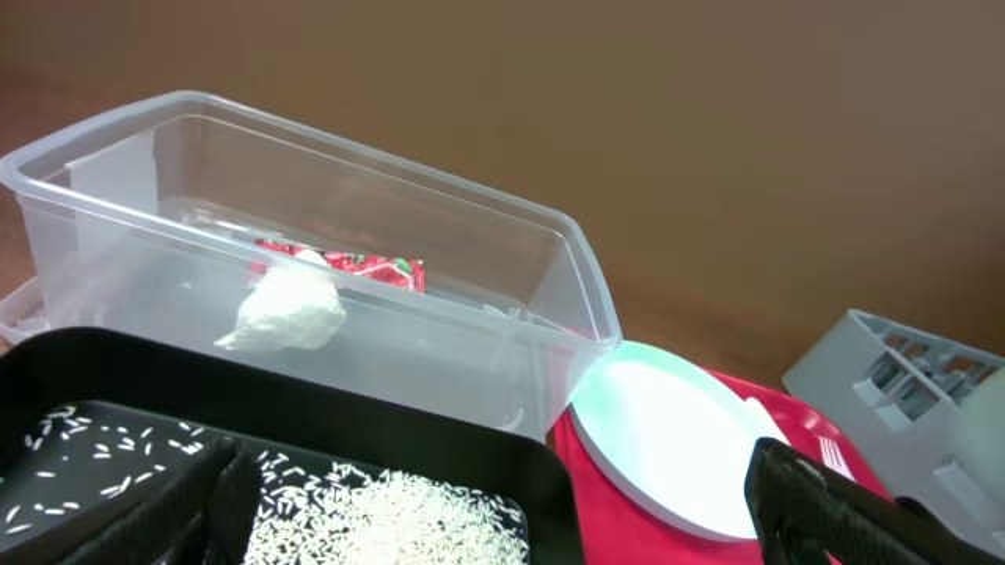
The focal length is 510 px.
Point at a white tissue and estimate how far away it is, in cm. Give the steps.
Pixel: (291, 314)
Opposite edges: (239, 309), (343, 309)
Apparent size = 343 - 239 = 104 px
True size ≈ 5.3 cm
Distance = focal length · true size / apparent size = 510 · 5.3 / 104 = 26.0 cm
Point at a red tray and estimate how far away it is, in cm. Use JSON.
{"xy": [625, 539], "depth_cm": 30.1}
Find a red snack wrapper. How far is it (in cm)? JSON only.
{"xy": [399, 272], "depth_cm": 42.2}
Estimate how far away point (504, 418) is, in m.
0.307
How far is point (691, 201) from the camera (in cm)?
61.5
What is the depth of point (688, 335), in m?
0.569
